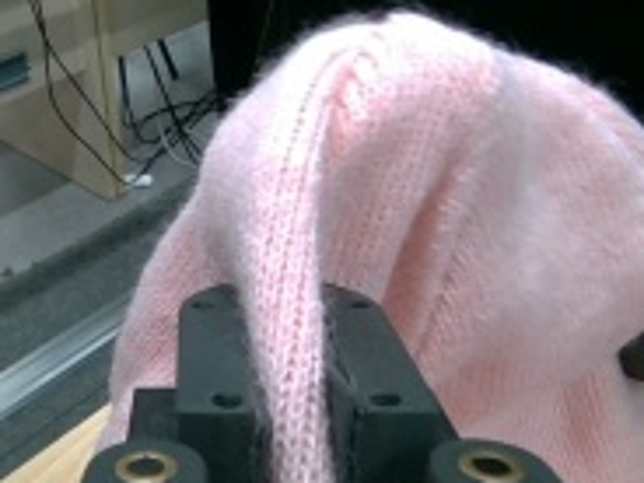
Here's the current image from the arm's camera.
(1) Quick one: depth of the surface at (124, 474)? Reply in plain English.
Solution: The camera is 2.6 in from the surface at (124, 474).
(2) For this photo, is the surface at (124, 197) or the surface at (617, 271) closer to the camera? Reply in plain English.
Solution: The surface at (617, 271) is closer.
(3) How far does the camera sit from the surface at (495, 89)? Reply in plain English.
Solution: Looks like 5.1 in.
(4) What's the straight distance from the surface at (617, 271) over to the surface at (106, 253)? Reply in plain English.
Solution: About 57.1 in apart.
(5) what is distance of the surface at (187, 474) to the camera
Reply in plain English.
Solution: The surface at (187, 474) sits about 2.6 in away.
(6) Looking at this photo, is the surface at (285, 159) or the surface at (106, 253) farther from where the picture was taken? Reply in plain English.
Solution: the surface at (106, 253)
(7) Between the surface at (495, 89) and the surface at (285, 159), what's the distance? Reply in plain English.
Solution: roughly 1.7 in
